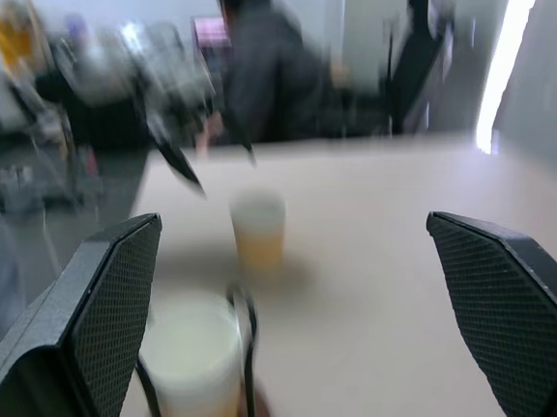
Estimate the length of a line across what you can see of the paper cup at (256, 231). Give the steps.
Physical size ≈ 5.8 cm
Opposite edges: (234, 231), (283, 231)
Size in the image = 283 - 234 = 49 px
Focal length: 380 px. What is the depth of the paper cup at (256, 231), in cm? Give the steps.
Depth = focal length * physical size / size in the image = 380 * 5.8 / 49 = 45.0 cm
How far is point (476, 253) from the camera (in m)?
0.083
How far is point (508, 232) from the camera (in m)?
0.081
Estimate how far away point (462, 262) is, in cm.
8.8
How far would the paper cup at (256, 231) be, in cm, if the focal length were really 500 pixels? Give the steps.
Depth = focal length * physical size / size in the image = 500 * 5.8 / 49 = 59.2 cm
